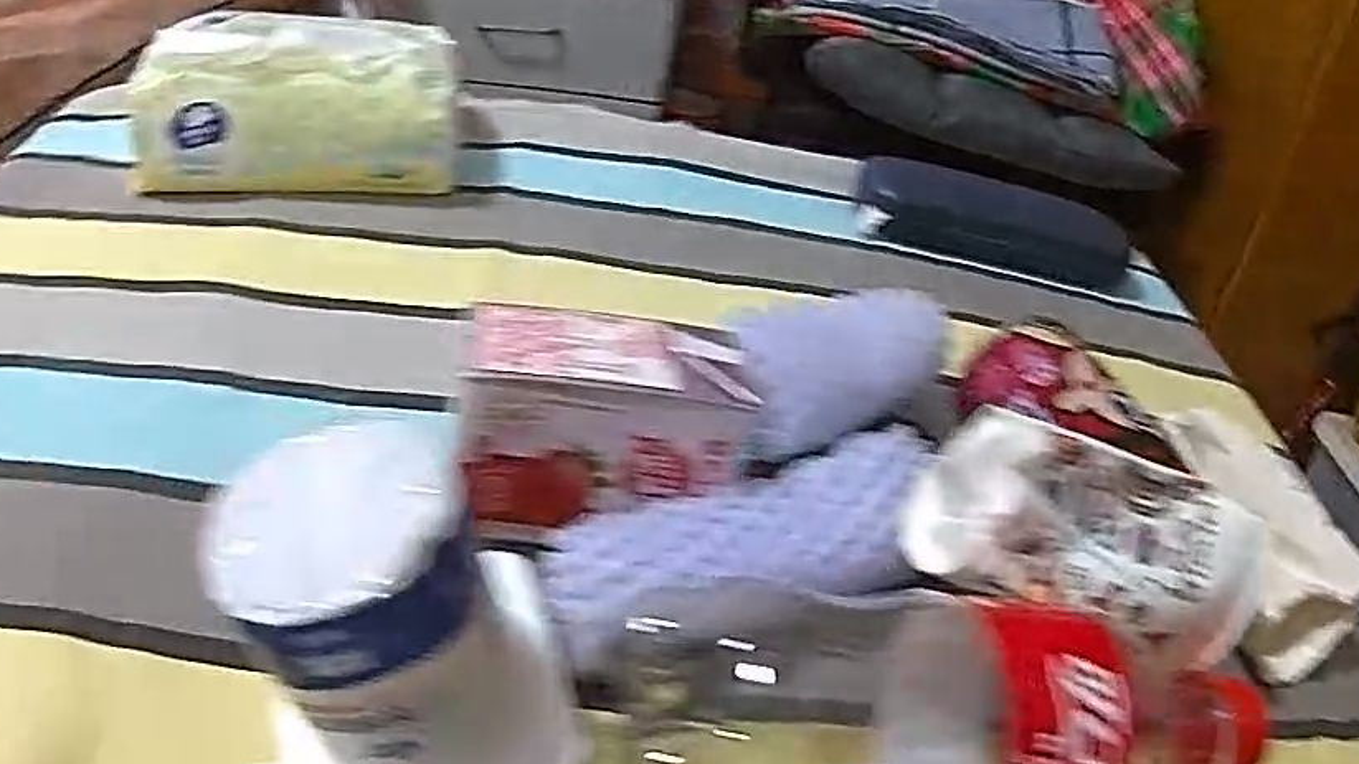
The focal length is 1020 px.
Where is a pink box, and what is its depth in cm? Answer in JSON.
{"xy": [601, 406], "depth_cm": 22.8}
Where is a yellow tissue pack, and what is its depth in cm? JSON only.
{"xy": [296, 101], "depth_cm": 35.6}
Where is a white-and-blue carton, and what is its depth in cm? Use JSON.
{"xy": [403, 637], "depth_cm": 16.1}
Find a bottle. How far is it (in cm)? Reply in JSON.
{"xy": [1031, 736], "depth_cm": 16.6}
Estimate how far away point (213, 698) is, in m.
0.209
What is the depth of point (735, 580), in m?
0.227
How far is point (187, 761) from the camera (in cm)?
19.6
